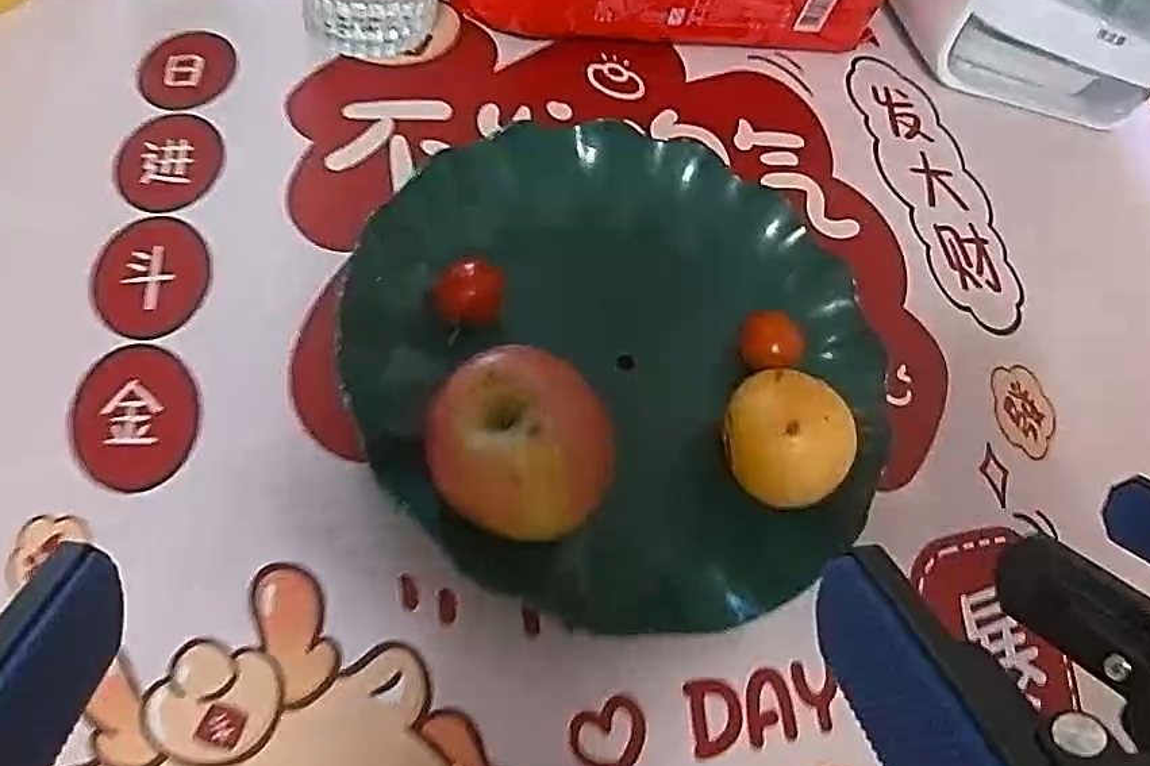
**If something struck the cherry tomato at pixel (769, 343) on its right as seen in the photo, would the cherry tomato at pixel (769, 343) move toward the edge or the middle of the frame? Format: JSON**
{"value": "the middle"}

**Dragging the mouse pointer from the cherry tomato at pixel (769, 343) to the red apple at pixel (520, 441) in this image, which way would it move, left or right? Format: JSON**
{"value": "left"}

